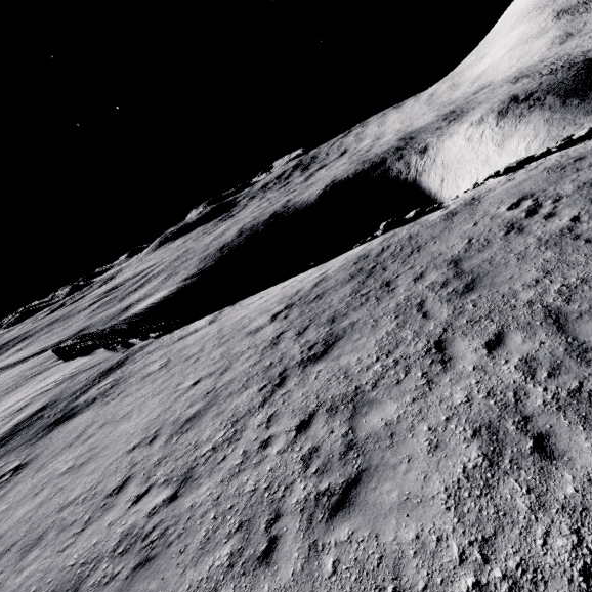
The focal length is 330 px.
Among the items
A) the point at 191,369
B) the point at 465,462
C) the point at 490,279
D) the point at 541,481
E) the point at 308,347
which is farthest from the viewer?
the point at 191,369

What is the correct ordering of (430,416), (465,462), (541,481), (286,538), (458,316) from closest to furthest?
1. (541,481)
2. (465,462)
3. (286,538)
4. (430,416)
5. (458,316)

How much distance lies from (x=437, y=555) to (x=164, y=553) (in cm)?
468

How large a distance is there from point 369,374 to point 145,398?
9.05m

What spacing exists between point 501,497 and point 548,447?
3.10 feet

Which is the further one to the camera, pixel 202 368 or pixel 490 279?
pixel 202 368

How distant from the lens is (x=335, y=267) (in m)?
15.3

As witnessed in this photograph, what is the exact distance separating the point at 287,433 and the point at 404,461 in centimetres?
265

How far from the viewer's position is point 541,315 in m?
6.21

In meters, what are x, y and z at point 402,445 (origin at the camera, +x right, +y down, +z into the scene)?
(1.74, 2.43, 5.36)

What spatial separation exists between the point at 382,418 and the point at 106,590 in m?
5.59

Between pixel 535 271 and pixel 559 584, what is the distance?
6.23 m

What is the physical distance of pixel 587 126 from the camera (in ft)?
160

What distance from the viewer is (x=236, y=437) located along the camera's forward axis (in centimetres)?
772

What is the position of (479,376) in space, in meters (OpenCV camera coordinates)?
(3.27, 1.42, 5.74)

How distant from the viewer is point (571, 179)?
10.8m

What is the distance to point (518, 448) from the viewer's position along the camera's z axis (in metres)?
4.41

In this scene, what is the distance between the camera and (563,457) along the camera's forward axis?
405cm

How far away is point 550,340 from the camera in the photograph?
5625 mm

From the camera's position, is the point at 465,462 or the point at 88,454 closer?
the point at 465,462

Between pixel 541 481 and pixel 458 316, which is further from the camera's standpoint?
pixel 458 316

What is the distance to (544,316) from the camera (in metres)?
6.15

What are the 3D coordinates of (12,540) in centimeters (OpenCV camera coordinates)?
(-709, 613, 868)
